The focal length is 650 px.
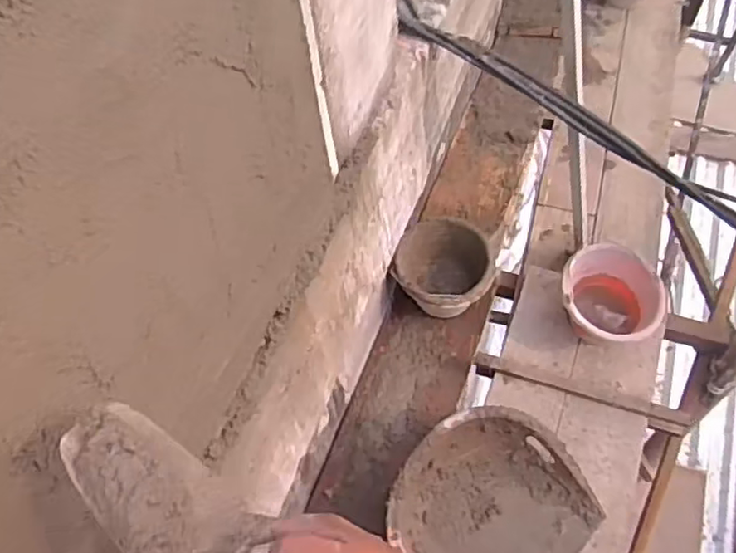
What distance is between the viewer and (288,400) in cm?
110.8

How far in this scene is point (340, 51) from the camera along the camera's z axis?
0.99m

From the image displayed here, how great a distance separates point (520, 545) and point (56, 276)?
120.3cm

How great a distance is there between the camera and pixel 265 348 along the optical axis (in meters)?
0.97

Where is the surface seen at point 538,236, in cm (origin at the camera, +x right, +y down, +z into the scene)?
(51.2, -12.0, 189.5)

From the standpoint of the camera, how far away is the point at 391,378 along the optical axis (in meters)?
1.69

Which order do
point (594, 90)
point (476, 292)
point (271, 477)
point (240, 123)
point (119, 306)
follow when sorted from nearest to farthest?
1. point (119, 306)
2. point (240, 123)
3. point (271, 477)
4. point (476, 292)
5. point (594, 90)

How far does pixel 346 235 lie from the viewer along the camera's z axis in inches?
45.09

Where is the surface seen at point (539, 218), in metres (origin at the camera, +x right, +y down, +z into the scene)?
(0.520, -0.173, 1.904)

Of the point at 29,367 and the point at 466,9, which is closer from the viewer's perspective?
the point at 29,367

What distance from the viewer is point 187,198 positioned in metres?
0.69

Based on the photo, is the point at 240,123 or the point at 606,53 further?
the point at 606,53

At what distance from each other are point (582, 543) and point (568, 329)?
52.1 centimetres

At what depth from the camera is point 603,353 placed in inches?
62.85

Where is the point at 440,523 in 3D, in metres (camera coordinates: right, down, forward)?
(0.166, 0.549, 1.433)

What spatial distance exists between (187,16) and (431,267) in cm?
125.6

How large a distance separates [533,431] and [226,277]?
0.90m

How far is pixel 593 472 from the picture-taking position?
1461mm

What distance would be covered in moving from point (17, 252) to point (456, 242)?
1.34 meters

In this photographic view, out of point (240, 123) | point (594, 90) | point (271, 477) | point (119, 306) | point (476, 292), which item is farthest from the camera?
point (594, 90)

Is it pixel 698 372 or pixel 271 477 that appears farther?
pixel 698 372

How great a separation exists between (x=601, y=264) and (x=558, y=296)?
17.1cm

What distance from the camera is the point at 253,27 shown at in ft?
2.35
